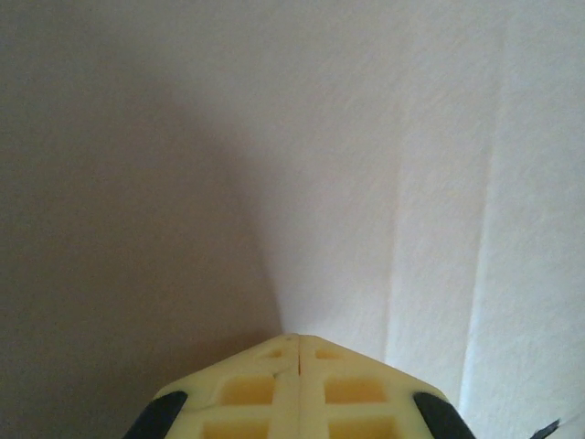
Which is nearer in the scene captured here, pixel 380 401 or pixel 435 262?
pixel 380 401

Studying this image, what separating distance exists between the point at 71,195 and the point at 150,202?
0.58 inches

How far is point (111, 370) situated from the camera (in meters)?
0.080

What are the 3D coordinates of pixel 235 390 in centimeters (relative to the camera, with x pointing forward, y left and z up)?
(7.2, 1.1, -3.4)

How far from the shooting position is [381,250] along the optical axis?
0.121 meters

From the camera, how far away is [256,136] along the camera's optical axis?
0.089 metres

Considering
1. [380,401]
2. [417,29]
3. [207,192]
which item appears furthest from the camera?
[417,29]

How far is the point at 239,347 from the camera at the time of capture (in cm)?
9.7

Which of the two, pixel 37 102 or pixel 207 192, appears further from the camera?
pixel 207 192

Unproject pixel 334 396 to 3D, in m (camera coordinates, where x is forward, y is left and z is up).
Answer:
(0.073, -0.009, -0.035)

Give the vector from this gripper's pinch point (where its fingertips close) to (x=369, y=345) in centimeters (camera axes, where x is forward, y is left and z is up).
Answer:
(3.3, -2.6, -0.9)

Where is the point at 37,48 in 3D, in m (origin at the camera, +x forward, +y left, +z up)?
(0.063, 0.045, 0.031)

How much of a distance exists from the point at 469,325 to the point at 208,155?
141mm

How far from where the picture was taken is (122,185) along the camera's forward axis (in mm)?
75

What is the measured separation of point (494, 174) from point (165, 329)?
13.9cm

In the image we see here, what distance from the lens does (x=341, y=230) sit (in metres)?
0.110

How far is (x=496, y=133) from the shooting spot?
0.145 meters

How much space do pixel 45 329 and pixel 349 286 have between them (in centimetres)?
8.1

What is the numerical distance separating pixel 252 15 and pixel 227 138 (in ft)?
0.095

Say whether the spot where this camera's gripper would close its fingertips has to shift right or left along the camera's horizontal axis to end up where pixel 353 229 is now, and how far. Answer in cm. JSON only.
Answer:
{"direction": "right", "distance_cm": 1.8}

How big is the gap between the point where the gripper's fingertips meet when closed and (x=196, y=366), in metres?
0.026

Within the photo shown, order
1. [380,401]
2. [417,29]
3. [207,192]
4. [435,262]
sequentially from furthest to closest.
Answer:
[435,262] > [417,29] > [207,192] > [380,401]

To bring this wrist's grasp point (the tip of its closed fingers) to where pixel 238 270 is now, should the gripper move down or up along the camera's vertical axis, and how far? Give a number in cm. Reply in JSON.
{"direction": "up", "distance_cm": 2.2}

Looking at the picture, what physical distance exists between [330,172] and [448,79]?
59 mm

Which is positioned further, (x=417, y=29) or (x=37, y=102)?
(x=417, y=29)

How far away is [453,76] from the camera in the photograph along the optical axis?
0.125 metres

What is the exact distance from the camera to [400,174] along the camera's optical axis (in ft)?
0.391
